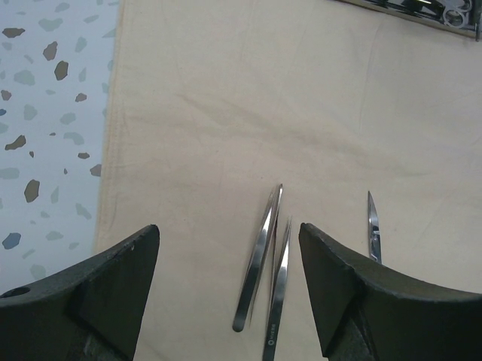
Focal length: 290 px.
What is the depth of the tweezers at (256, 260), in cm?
26.1
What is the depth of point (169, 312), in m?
0.25
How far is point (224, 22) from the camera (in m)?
0.30
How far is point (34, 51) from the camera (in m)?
0.28
